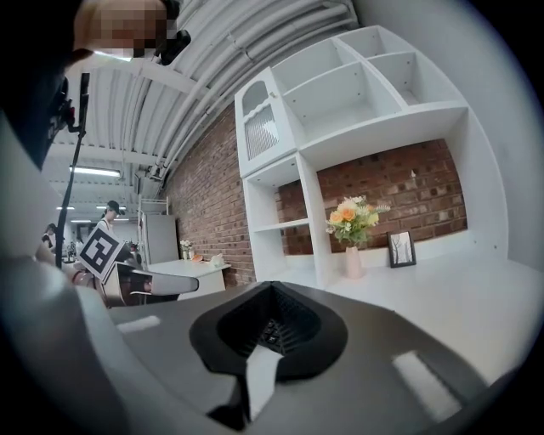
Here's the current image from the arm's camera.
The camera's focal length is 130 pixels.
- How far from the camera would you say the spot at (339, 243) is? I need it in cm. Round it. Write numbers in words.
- Sixty-two centimetres.
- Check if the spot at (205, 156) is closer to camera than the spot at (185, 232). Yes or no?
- Yes.
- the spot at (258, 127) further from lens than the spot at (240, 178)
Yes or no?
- No.
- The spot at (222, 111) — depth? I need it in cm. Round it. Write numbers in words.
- One hundred twenty-eight centimetres.
